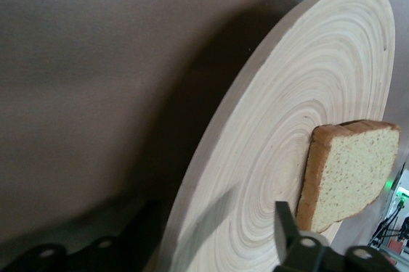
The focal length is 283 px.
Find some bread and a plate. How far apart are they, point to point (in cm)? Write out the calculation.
Bread: at (353, 172), depth: about 28.1 cm
Plate: at (304, 96), depth: about 21.1 cm
Difference in the image plane: about 9.8 cm
Depth difference = 28.1 - 21.1 = 7.0 cm
Distance = sqrt(difference in the image plane^2 + depth difference^2) = sqrt(9.8^2 + 7.0^2) = 12.0 cm
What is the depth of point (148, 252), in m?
0.139
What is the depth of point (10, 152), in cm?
9.3
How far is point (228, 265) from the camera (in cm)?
19.6
